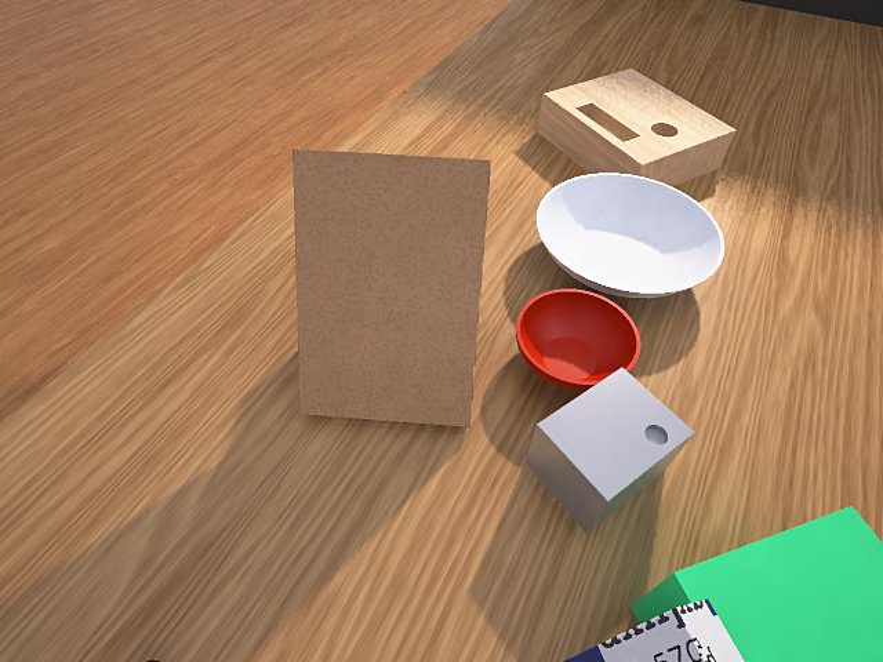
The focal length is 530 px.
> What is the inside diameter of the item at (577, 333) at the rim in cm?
8.5
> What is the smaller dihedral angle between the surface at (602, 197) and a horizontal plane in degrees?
48
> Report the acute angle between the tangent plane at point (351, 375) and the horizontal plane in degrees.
57
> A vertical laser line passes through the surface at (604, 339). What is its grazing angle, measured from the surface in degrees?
48
